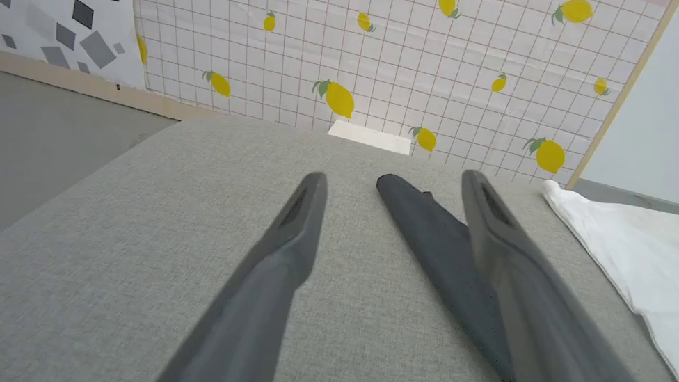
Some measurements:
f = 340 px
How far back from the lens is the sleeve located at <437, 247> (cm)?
Maybe 27.9 cm.

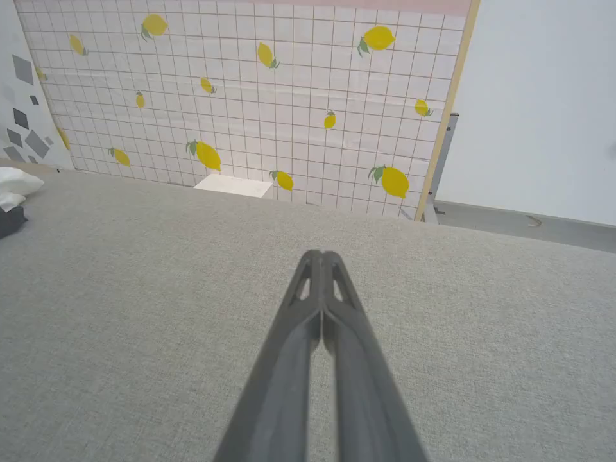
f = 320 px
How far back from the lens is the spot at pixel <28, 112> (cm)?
Maybe 109.5 cm.

